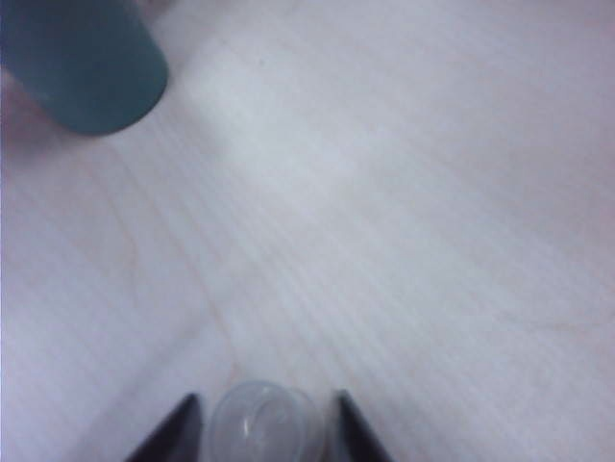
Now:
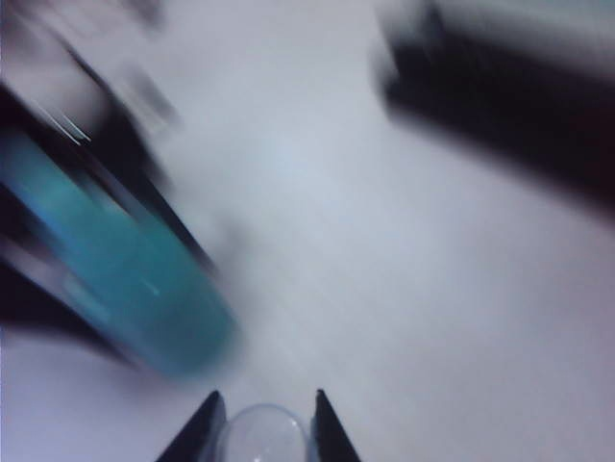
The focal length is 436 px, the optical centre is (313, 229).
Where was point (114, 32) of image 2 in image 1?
out of view
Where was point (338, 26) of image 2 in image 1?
out of view
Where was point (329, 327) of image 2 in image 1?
[286, 74]
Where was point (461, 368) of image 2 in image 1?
[462, 109]
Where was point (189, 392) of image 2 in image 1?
[95, 155]
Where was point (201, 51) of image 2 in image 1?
out of view
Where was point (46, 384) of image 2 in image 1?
out of view
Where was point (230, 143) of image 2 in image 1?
out of view
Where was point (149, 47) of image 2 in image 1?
out of view
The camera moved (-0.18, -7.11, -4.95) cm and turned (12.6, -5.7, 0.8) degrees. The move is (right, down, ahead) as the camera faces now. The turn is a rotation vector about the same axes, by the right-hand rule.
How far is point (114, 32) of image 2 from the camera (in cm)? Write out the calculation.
Match in image 1: out of view, so can't triangulate
Depth ~ 48.9 cm
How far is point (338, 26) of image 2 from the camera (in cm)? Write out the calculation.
Match in image 1: out of view, so can't triangulate
Depth ~ 38.9 cm
